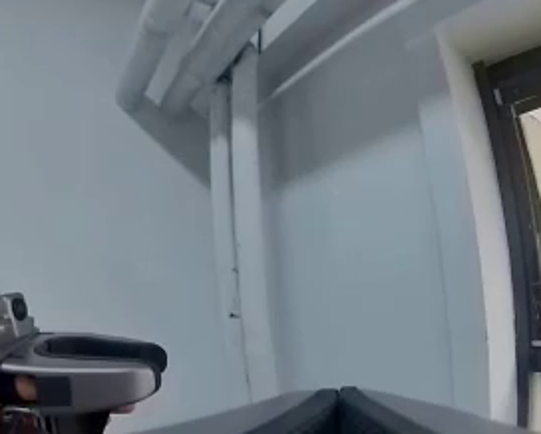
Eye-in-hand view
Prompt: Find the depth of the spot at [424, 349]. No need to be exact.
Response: The depth is 646 millimetres.

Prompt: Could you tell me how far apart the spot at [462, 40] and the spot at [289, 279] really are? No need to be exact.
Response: Estimated: 970 millimetres.

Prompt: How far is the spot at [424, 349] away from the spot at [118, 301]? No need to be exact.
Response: 1116 millimetres

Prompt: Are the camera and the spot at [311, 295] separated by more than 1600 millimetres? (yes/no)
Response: No

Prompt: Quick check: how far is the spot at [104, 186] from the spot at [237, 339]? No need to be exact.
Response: Just about 814 millimetres.

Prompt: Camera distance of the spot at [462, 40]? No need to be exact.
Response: The camera is 656 millimetres from the spot at [462, 40].

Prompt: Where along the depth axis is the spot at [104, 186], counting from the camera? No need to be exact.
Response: It's roughly 1212 millimetres from the lens.

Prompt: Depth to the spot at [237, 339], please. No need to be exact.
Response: The camera is 999 millimetres from the spot at [237, 339].

